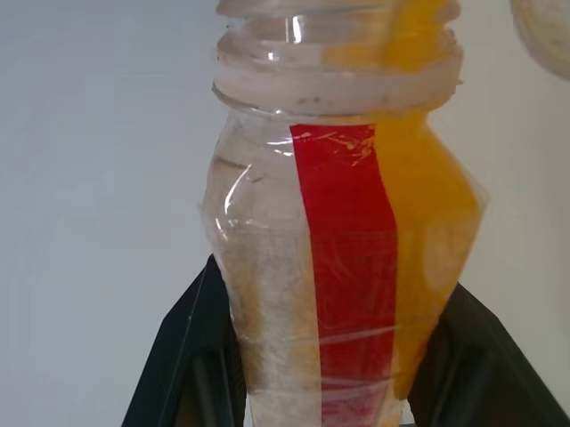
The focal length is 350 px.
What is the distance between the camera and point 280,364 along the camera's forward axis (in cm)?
6.6

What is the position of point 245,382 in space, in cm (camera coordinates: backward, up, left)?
(-7.1, -3.4, 0.9)

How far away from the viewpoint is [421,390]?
69mm

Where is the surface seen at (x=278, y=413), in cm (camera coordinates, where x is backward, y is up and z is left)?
(-7.1, -4.1, 0.2)

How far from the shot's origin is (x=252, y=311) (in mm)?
64

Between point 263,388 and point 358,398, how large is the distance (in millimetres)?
19

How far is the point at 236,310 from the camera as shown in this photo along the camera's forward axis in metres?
0.066

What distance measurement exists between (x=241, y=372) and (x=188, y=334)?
0.015 meters

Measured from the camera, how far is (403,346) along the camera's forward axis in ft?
0.212

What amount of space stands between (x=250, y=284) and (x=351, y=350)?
0.071ft

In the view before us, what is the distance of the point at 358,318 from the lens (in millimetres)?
61

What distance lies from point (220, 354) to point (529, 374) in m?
0.054

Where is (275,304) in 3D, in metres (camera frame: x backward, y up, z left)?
(-0.062, -0.016, 0.002)

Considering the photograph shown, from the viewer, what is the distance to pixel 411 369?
0.224ft

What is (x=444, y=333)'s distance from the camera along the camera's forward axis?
6.3 centimetres

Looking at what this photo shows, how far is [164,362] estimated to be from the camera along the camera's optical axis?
2.32 inches
